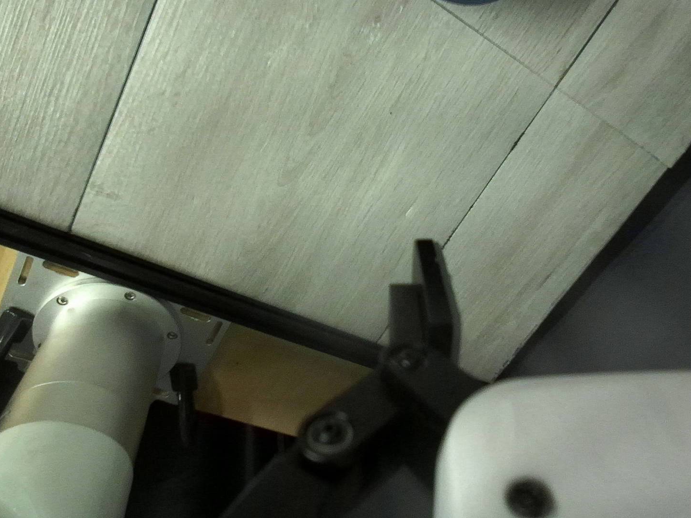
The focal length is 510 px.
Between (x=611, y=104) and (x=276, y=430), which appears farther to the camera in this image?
(x=276, y=430)

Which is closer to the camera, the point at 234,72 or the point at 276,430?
the point at 234,72

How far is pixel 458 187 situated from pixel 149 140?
0.264m

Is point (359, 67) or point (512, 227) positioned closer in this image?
point (359, 67)

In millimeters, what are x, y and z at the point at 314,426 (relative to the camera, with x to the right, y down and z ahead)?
(-6, 32, 99)

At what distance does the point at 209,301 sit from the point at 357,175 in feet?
0.581

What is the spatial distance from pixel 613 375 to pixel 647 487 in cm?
2.0

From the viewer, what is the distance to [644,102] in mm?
452

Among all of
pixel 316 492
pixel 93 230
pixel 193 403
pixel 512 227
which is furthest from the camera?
pixel 193 403

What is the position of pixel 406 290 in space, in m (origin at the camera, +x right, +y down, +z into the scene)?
(0.016, 0.008, 0.136)

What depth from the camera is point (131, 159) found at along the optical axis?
42.2cm

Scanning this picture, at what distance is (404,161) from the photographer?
45.1cm

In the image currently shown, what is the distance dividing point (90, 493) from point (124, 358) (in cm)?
11.2

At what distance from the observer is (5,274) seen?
0.460 m

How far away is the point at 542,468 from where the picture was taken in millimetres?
69

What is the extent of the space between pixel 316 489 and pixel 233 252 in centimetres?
40.0

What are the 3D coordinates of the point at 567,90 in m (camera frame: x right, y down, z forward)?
(0.193, -0.146, 0.436)

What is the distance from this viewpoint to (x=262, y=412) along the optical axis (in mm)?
582

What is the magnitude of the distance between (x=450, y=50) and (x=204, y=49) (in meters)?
0.188

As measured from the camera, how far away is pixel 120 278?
0.472 metres

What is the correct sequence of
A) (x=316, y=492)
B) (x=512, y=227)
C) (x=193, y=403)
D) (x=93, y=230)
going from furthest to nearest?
(x=193, y=403) > (x=512, y=227) > (x=93, y=230) > (x=316, y=492)

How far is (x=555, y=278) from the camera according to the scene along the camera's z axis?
1.778 ft

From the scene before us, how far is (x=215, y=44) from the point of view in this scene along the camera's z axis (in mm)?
386
